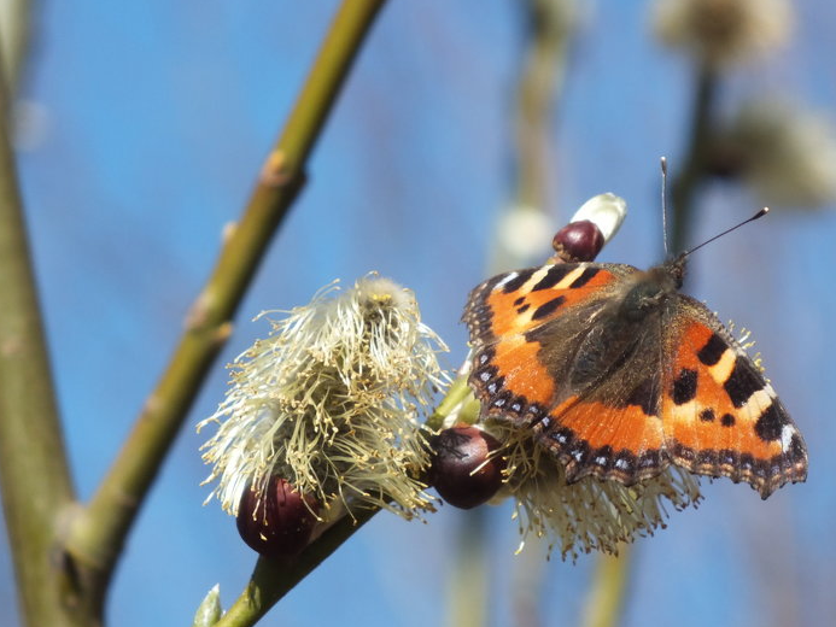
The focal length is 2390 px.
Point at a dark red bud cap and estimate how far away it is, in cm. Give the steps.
Location: (465, 467)
Opposite edges: (461, 427), (471, 508)
Apparent size = sqrt((471 - 461)^2 + (508 - 427)^2) = 82 px
Real size ≈ 1.1 cm
Distance from the camera = focal length * real size / apparent size = 2390 * 1.1 / 82 = 32.1 cm
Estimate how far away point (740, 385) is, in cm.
36.6
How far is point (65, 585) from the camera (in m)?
0.317
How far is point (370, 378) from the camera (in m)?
0.335
